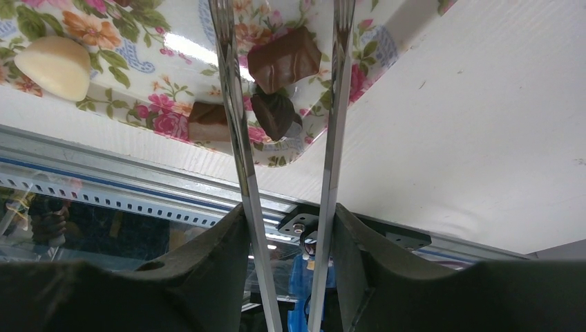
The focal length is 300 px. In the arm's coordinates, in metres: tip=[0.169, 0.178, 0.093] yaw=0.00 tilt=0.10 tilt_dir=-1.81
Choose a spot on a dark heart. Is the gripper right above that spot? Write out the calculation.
Dark heart: at (273, 114)
Spot straight below the gripper: (293, 122)
Offset right in the picture: about -0.011 m
Offset up in the picture: about 0.012 m
Picture right, in the arm's axes = (cos(yaw), sin(yaw)) = (cos(0.00), sin(0.00)) = (1.000, 0.000)
Picture up, in the arm's axes = (-sin(yaw), cos(yaw)) = (0.000, 1.000)
Move = offset right * picture right + offset up * picture up = -0.011 * (1.000, 0.000) + 0.012 * (0.000, 1.000) = (-0.011, 0.012) m
Target = tip + move = (0.169, 0.178) + (-0.011, 0.012) = (0.158, 0.190) m
Length of the move = sqrt((-0.011)^2 + 0.012^2) = 0.016 m
Lined up (within 0.02 m)? 0.016 < 0.02, so yes
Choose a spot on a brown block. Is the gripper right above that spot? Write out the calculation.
Brown block: at (283, 59)
Spot straight below the gripper: (293, 122)
Offset right in the picture: about -0.004 m
Offset up in the picture: about 0.043 m
Picture right, in the arm's axes = (cos(yaw), sin(yaw)) = (cos(0.00), sin(0.00)) = (1.000, 0.000)
Picture up, in the arm's axes = (-sin(yaw), cos(yaw)) = (0.000, 1.000)
Move = offset right * picture right + offset up * picture up = -0.004 * (1.000, 0.000) + 0.043 * (0.000, 1.000) = (-0.004, 0.043) m
Target = tip + move = (0.169, 0.178) + (-0.004, 0.043) = (0.165, 0.221) m
Length of the move = sqrt((-0.004)^2 + 0.043^2) = 0.043 m
Lined up (within 0.02 m)? 0.043 >= 0.02, so no
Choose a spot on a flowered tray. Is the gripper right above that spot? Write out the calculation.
Flowered tray: at (138, 41)
Spot straight below the gripper: (293, 122)
Offset right in the picture: about -0.081 m
Offset up in the picture: about 0.042 m
Picture right, in the arm's axes = (cos(yaw), sin(yaw)) = (cos(0.00), sin(0.00)) = (1.000, 0.000)
Picture up, in the arm's axes = (-sin(yaw), cos(yaw)) = (0.000, 1.000)
Move = offset right * picture right + offset up * picture up = -0.081 * (1.000, 0.000) + 0.042 * (0.000, 1.000) = (-0.081, 0.042) m
Target = tip + move = (0.169, 0.178) + (-0.081, 0.042) = (0.088, 0.220) m
Length of the move = sqrt((-0.081)^2 + 0.042^2) = 0.091 m
Lined up (within 0.02 m)? 0.091 >= 0.02, so no
